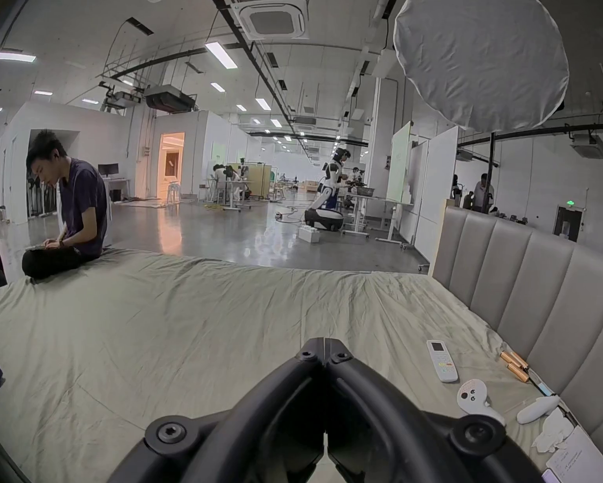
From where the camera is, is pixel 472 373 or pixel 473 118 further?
pixel 473 118

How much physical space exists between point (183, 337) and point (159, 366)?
10.7 cm

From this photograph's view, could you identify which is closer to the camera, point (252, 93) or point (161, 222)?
point (161, 222)

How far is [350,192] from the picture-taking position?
4.186 meters

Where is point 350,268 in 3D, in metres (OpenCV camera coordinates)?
(0.527, 0.289, 2.372)

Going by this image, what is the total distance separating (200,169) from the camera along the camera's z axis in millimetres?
6336

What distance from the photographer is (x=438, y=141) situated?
7.845ft

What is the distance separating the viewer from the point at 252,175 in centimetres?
673.5

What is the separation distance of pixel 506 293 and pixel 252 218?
15.278 feet

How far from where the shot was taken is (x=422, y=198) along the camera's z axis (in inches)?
115.48

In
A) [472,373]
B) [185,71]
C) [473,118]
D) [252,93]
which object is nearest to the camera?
[472,373]

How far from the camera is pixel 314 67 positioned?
5.420m

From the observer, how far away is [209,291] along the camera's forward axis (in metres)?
0.692

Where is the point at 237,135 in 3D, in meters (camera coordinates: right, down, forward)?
(-2.196, -3.502, 6.768)

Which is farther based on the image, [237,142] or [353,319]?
[237,142]

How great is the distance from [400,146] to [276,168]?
4149 mm

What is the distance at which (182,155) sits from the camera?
20.867 feet

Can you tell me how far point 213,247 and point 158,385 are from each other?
8.560ft

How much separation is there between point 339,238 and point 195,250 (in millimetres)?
2134

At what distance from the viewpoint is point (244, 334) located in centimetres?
51.0

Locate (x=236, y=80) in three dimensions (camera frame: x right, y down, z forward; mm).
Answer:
(-2230, -5115, 5825)

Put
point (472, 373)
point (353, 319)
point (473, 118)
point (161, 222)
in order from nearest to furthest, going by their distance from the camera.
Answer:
point (472, 373) < point (353, 319) < point (473, 118) < point (161, 222)

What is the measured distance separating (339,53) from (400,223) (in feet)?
16.258
